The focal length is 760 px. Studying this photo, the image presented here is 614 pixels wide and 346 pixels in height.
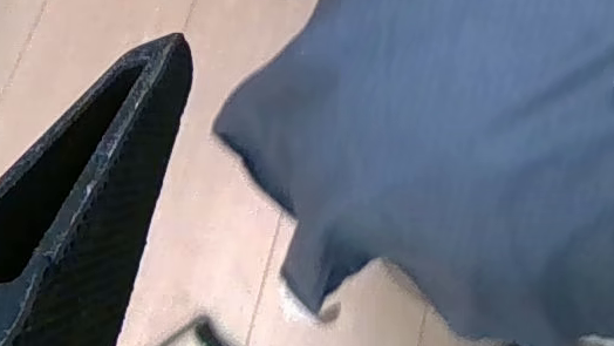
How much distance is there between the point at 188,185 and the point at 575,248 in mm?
823

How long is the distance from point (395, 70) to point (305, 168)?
0.319 feet

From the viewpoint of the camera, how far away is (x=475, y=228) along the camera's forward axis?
1.530ft

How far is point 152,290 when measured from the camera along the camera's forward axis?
1155mm

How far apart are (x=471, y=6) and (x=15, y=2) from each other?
3.521ft

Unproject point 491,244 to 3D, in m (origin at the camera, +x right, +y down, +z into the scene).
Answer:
(0.116, 0.045, 0.471)

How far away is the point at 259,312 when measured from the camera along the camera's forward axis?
1145mm

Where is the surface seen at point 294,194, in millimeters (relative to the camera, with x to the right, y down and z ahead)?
(-6, 14, 547)

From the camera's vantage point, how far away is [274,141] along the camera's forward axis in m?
0.547

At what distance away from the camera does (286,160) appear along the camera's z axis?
0.541 meters

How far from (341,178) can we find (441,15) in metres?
0.122

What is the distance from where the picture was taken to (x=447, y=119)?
444mm

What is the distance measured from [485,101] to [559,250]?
0.108 meters

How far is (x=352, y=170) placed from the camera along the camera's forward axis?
0.482 metres

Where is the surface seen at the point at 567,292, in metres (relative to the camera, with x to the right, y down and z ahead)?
(0.174, 0.080, 0.497)

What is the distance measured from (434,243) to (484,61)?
125 millimetres

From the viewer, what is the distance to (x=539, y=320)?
0.543 m

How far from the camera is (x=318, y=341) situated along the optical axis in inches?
44.34
